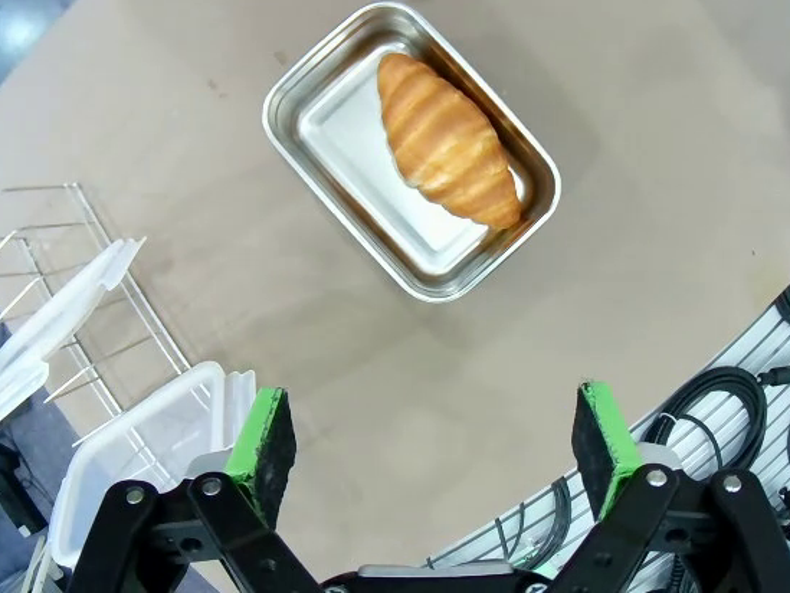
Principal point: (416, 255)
**What are the camera-frame x, y, z coordinates of the bread, in meters? The axes are x right, y up, z backward.**
(0.020, 0.064, -0.335)

